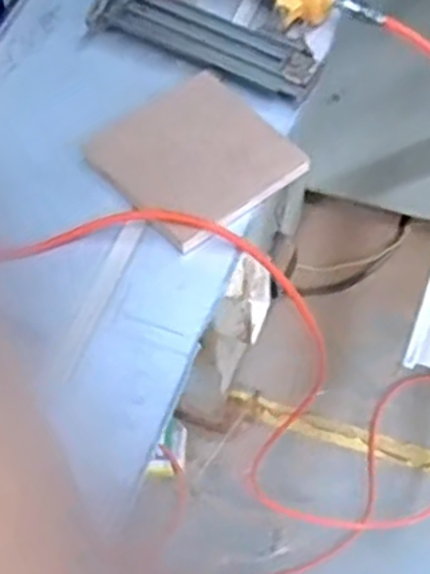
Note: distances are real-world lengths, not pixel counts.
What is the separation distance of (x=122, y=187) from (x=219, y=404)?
0.799 m

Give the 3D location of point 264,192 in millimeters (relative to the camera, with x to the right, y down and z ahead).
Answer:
(50, -93, 841)

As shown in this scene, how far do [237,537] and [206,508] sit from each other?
78 mm

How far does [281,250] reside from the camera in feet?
5.514

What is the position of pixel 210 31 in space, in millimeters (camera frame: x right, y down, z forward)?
(-4, -273, 932)

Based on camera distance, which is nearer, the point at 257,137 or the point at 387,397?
the point at 257,137

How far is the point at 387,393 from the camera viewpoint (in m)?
1.644

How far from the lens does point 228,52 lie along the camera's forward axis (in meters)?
0.921

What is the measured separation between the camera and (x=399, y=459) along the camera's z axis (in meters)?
1.570

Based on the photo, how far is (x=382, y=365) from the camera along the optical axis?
5.743 feet

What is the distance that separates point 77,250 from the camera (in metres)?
0.821

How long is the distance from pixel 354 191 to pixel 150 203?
110.1cm

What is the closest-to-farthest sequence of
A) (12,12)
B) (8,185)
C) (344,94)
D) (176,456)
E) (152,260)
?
(152,260) < (8,185) < (12,12) < (176,456) < (344,94)

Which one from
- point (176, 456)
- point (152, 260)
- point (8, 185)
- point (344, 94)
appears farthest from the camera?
point (344, 94)

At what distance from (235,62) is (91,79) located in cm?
16.6

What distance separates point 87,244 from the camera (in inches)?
32.42

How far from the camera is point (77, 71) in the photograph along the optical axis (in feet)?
3.147

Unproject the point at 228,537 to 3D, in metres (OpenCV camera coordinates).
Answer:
(0.025, 0.465, 1.481)

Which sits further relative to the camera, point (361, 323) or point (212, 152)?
point (361, 323)

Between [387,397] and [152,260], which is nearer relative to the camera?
[152,260]

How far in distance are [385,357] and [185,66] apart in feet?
3.241

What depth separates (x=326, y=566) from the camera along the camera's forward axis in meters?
1.447

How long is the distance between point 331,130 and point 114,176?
39.01 inches
